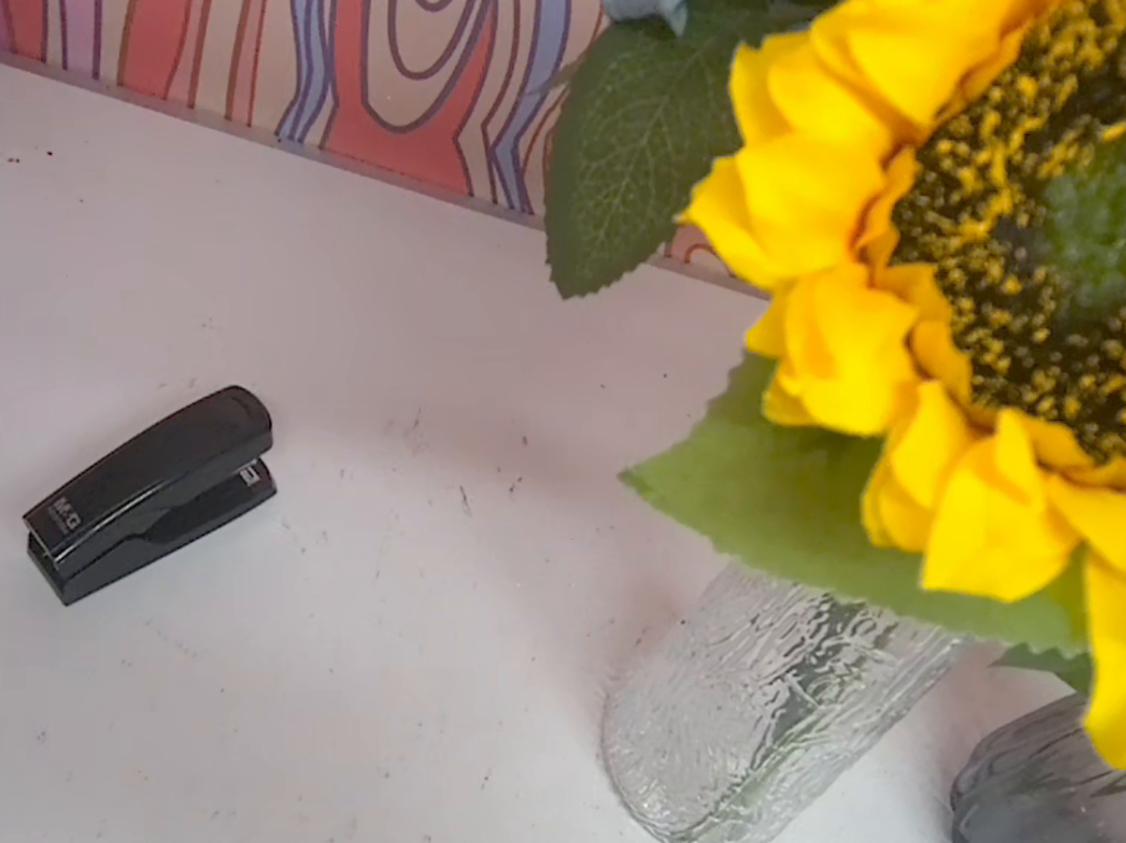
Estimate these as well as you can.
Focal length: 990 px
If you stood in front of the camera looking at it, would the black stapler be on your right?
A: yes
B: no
A

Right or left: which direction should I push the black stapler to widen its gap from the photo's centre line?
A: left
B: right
A

